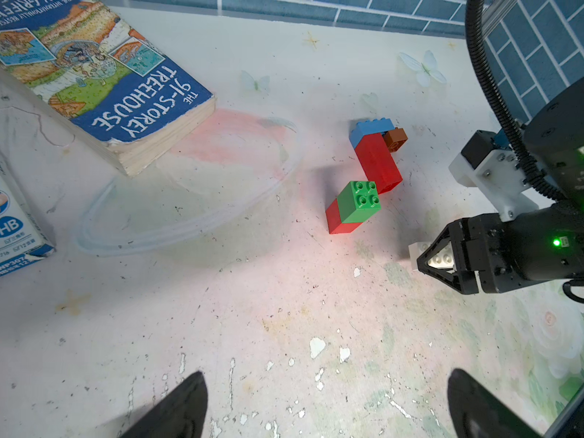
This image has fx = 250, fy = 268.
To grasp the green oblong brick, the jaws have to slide right.
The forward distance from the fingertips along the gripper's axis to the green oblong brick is 0.188 m.
